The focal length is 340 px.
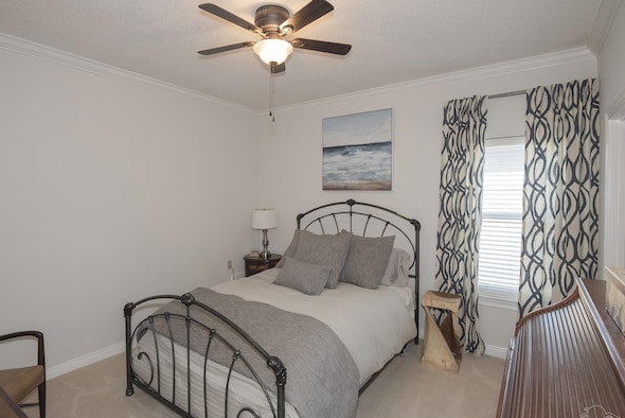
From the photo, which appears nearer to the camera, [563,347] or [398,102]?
[563,347]

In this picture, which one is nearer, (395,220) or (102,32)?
(102,32)

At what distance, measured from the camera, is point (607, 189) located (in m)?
2.35

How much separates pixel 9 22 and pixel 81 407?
2.71 metres

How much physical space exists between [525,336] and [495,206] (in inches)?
81.3

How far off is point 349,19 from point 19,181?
2.72 m

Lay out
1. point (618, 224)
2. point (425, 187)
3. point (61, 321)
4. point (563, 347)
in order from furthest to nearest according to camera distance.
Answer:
point (425, 187), point (61, 321), point (618, 224), point (563, 347)

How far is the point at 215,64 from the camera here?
3.01m

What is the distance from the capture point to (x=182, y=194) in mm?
3747

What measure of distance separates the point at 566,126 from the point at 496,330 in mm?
1849

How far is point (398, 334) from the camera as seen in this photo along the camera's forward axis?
2.84 meters

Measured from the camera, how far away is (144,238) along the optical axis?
340 cm

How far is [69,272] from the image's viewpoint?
2836 millimetres

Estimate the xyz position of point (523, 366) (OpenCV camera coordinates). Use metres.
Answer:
(0.69, 0.51, 1.12)

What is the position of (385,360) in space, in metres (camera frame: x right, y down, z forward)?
(0.55, 1.14, 2.56)

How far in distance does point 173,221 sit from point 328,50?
2517 millimetres

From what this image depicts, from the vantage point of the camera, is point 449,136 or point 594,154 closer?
point 594,154

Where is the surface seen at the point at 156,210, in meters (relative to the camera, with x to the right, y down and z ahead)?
(-1.63, 0.02, 3.49)

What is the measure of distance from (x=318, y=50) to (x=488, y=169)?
2.01 m

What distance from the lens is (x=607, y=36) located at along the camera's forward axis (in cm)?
235

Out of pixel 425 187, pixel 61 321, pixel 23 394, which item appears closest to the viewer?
pixel 23 394

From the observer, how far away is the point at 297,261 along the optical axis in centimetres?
315

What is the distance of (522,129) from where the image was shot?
3.02 m
